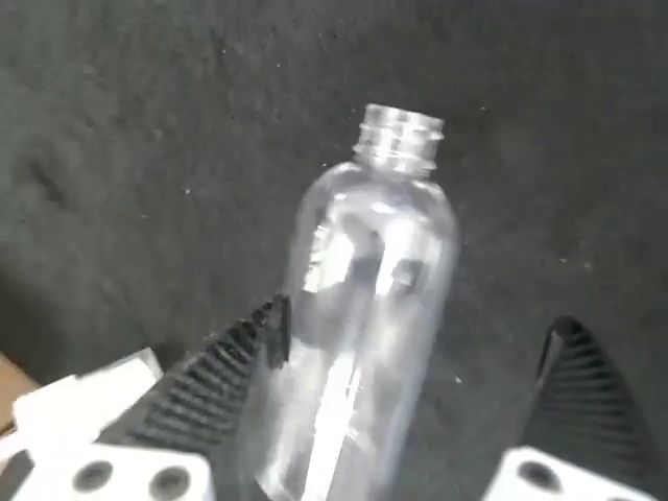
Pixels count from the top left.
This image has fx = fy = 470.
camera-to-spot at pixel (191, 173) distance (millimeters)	150
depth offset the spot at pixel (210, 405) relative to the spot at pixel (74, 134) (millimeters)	-60
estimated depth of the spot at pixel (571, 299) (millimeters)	138
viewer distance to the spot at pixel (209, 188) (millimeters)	150
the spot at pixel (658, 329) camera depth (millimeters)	136
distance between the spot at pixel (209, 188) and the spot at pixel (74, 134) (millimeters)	48
